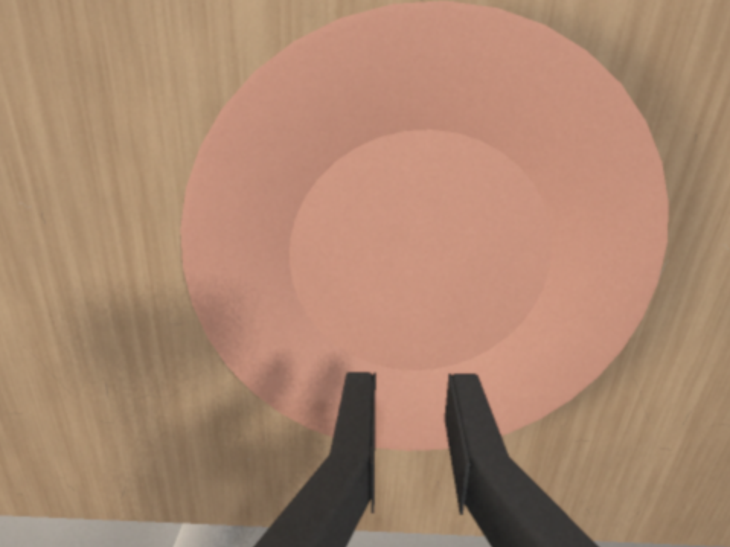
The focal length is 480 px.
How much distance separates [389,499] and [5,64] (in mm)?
315

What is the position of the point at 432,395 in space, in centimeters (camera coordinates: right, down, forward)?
(3.8, 6.9, 27.1)

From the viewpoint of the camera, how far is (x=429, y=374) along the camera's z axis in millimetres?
270

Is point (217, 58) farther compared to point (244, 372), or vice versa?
point (244, 372)

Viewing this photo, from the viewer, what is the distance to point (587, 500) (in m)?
0.32

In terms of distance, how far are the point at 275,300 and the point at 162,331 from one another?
0.07 m

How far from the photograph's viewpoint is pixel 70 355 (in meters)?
0.27

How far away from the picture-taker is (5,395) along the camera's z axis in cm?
28.7

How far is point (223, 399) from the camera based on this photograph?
0.29 m

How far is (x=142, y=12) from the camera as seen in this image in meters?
0.20

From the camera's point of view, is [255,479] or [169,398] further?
[255,479]

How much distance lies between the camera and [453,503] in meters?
0.32

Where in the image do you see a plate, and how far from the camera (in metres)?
(424, 220), 0.231 metres

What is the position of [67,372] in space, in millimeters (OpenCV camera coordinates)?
(-171, 57, 279)

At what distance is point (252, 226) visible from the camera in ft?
0.75

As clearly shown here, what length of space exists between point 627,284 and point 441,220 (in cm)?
9.7

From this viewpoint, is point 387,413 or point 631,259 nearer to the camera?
point 631,259

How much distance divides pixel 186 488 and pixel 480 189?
268 mm
